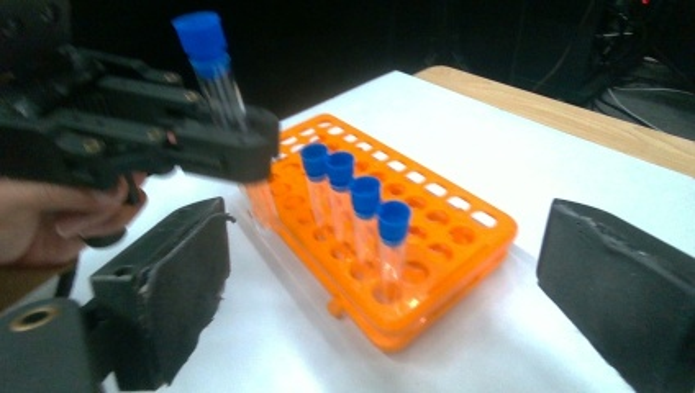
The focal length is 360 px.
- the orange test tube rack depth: 250 mm.
